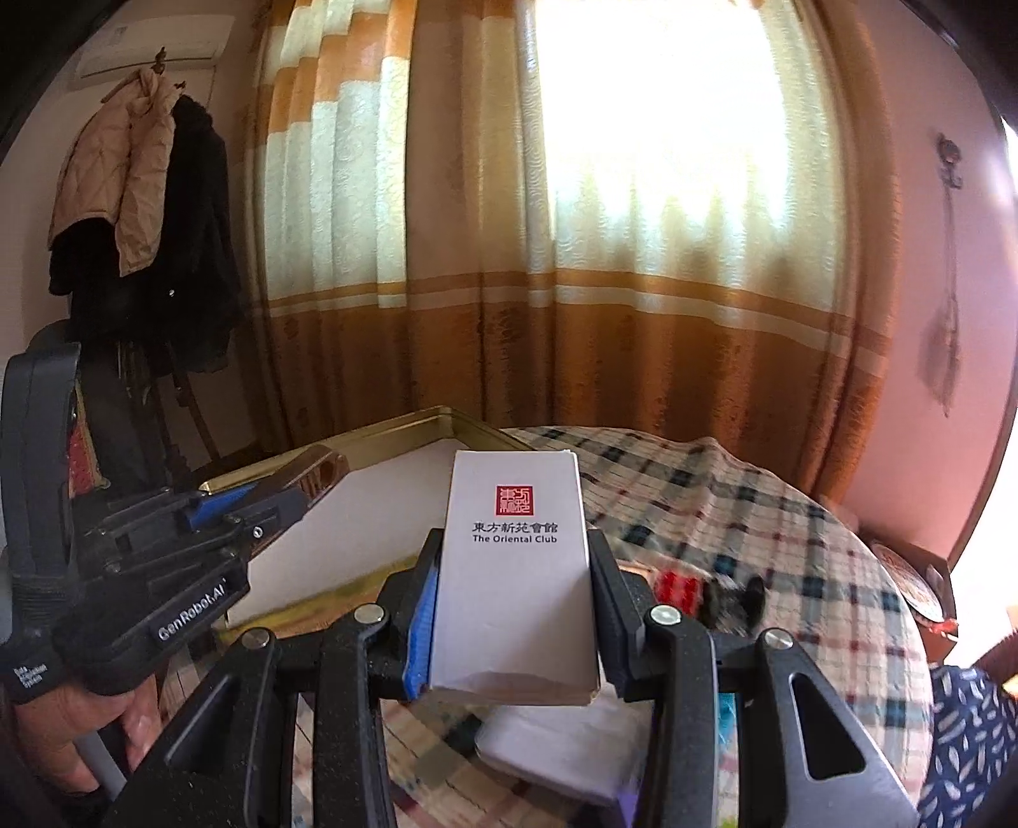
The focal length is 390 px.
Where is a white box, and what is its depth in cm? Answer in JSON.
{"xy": [514, 611], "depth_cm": 8.9}
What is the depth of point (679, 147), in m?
0.48
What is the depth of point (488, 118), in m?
0.61
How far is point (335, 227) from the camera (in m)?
0.90
